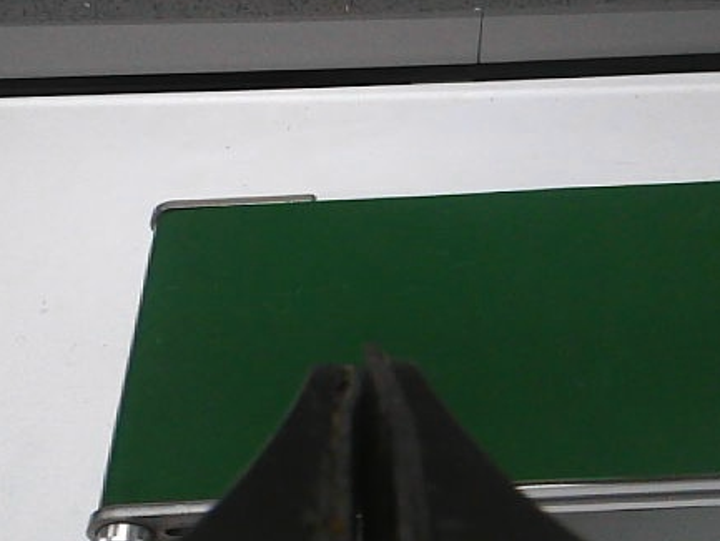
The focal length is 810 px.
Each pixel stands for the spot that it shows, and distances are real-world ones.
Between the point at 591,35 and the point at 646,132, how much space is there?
0.080 m

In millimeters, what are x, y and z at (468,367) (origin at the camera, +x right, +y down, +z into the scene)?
(43, 39, 329)

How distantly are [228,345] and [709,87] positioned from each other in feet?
1.285

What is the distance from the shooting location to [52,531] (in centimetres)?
36.1

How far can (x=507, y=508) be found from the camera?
79 millimetres

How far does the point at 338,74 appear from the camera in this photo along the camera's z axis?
0.575m

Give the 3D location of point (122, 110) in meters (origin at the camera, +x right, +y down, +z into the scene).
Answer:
(-0.164, -0.110, 0.558)

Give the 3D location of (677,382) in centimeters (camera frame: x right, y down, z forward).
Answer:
(12.3, 4.3, 32.1)

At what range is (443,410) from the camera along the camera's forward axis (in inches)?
4.05

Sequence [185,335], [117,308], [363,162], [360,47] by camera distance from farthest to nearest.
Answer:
[360,47] > [363,162] > [117,308] > [185,335]

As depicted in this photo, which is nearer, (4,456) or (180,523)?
(180,523)

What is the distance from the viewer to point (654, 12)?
1.756 feet

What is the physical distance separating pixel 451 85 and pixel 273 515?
517 mm

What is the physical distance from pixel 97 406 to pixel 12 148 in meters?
0.221

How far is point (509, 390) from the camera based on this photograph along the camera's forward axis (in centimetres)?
32.1

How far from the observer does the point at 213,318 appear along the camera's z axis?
350mm

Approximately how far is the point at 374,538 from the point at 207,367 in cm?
23.9

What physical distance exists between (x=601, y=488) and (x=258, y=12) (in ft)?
1.218

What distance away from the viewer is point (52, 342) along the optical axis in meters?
0.428

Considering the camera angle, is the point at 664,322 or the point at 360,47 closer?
the point at 664,322

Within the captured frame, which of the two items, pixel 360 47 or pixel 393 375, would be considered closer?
pixel 393 375

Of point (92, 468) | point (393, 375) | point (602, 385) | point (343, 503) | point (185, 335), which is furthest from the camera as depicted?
point (92, 468)

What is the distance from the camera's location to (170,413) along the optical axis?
0.319 metres
